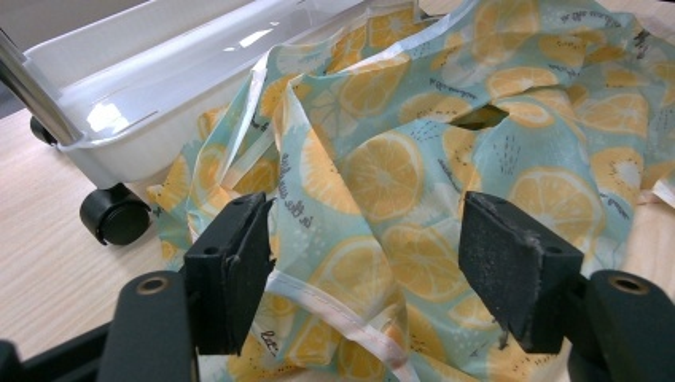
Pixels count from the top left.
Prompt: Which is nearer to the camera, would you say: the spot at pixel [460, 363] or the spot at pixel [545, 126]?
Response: Pretty sure it's the spot at pixel [460, 363].

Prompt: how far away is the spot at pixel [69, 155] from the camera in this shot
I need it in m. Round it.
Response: 0.19 m or so.

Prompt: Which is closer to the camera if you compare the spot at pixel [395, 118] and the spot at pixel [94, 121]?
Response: Looks like the spot at pixel [395, 118].

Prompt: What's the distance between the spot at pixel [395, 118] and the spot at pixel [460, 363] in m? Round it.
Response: It comes to 0.13 m.

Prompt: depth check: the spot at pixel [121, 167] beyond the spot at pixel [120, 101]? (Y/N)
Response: N.

